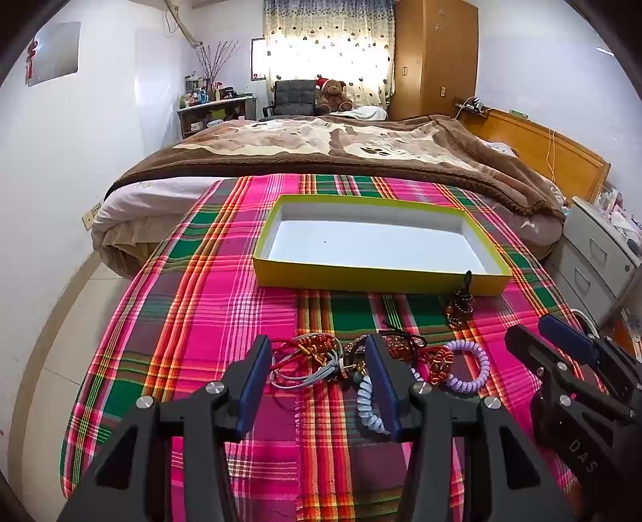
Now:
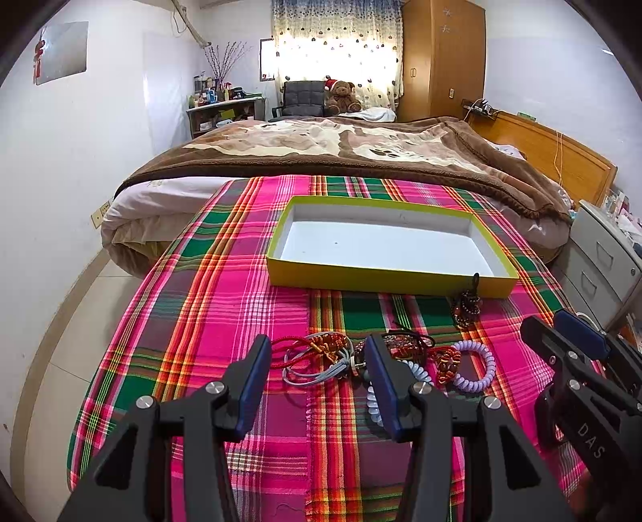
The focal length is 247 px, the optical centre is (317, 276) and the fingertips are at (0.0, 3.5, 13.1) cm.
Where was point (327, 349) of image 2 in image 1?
[315, 351]
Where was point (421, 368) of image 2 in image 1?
[413, 368]
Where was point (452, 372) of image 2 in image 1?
[445, 373]
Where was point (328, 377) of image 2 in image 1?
[317, 379]
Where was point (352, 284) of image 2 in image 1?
[342, 284]
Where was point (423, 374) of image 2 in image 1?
[416, 375]
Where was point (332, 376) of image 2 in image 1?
[320, 379]
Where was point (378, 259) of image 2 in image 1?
[368, 258]
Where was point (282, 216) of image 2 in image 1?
[270, 215]
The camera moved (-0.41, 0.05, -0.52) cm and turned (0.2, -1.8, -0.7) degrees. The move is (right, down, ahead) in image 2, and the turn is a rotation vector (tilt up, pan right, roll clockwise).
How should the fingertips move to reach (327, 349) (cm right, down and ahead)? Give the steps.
Match in image 1: (315, 351)
Lens distortion: small
Corrected for the turn = (315, 351) rotated by (-0.2, 1.8, 0.7) degrees = (322, 352)
Disparity in x = 322 - 327 = -5 px, too small to triangulate
Depth ≈ 18.6 cm
Right of the camera ≈ 0.8 cm
Down from the camera ≈ 5.7 cm
From the fingertips = (right, down, depth) - fingertips = (0.8, 5.7, 18.6) - (0.0, 3.5, 13.1) = (0.8, 2.2, 5.5) cm
Between the fingers? no
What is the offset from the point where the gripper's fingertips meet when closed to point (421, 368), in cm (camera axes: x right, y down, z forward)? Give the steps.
Match in image 1: (413, 368)
Lens distortion: too large to triangulate
Depth ≈ 16.5 cm
Right of the camera ≈ 7.9 cm
Down from the camera ≈ 6.9 cm
From the fingertips = (right, down, depth) - fingertips = (7.9, 6.9, 16.5) - (0.0, 3.5, 13.1) = (7.9, 3.4, 3.4) cm
Between the fingers? no
